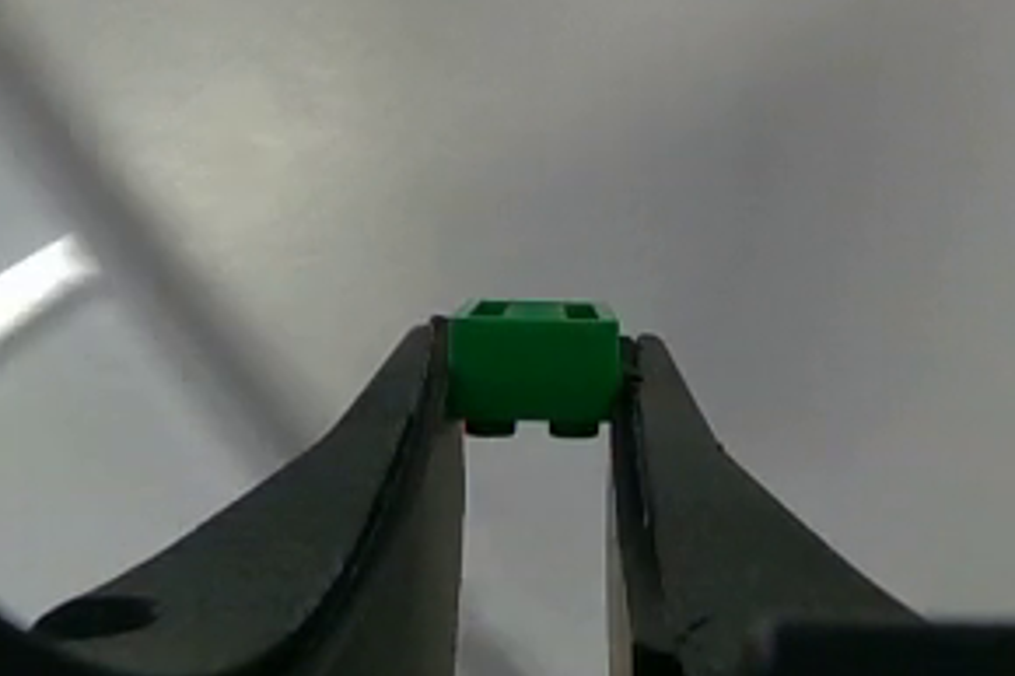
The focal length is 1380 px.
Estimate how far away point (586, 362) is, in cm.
13.2
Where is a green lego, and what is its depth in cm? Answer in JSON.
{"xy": [519, 359], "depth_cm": 13.1}
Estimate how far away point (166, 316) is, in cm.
29.3
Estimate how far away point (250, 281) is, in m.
0.30
